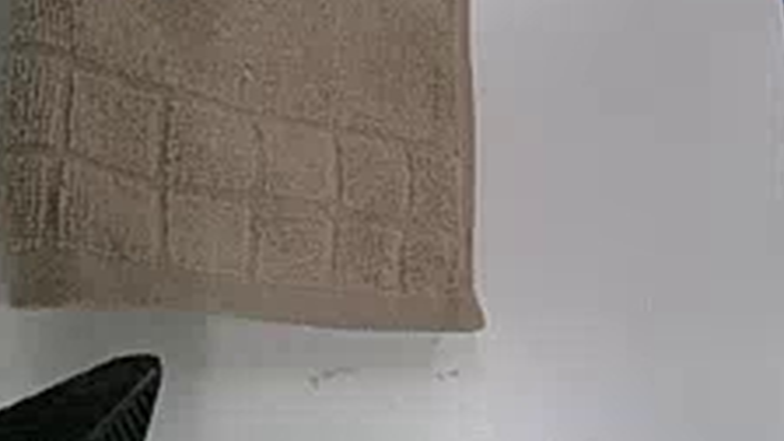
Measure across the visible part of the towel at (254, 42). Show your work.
True span ≈ 16.9 cm
Endpoints: (12, 42), (467, 42)
Span in pixels = 467 - 12 = 455 px
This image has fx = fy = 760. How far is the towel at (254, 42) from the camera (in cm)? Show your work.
Distance = focal length × true span / span in pixels = 760 × 16.9 / 455 = 28.2 cm
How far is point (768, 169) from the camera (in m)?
0.438
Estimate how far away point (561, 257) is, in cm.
33.4
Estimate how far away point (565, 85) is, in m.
0.357
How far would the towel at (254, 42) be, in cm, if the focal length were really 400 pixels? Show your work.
Distance = focal length × true span / span in pixels = 400 × 16.9 / 455 = 14.9 cm
